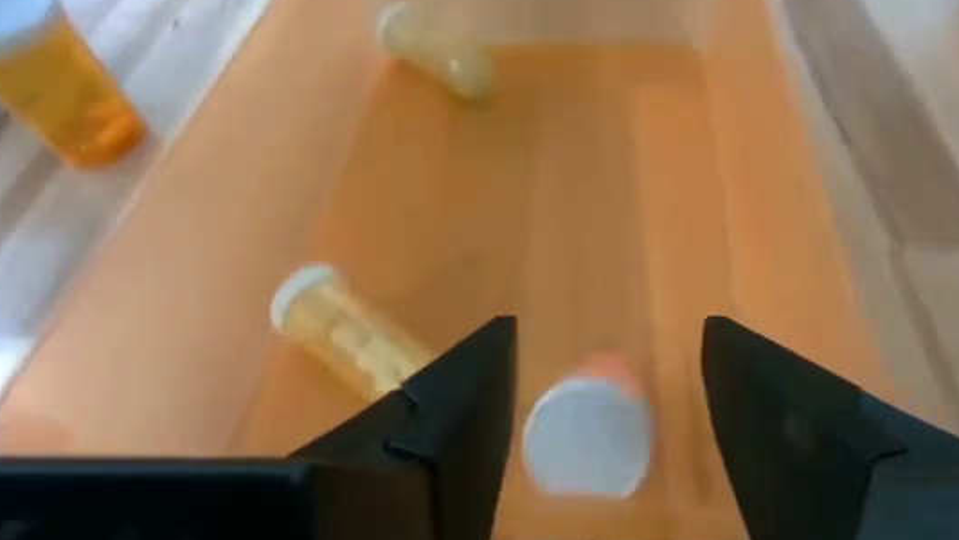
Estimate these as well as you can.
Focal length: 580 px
Euclidean distance to the white cap at pixel (20, 2) from fingertips:
30.9 centimetres
